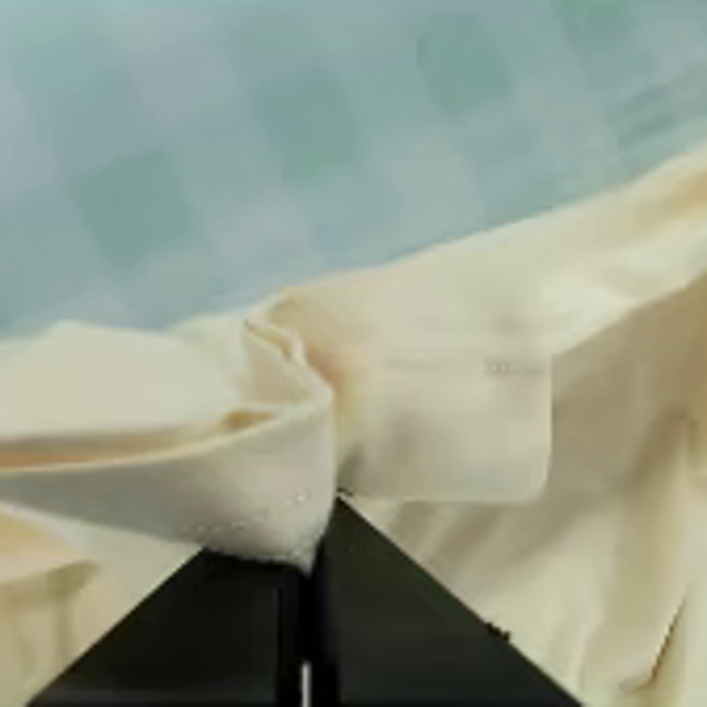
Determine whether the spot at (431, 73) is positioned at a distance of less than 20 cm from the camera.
Nope.
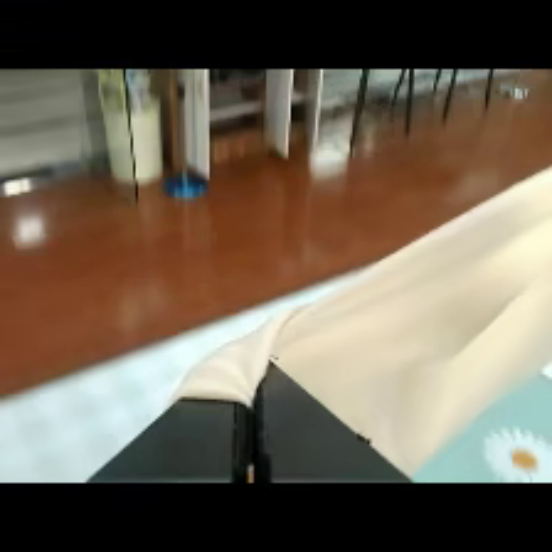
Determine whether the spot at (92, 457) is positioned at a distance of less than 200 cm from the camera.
Yep.
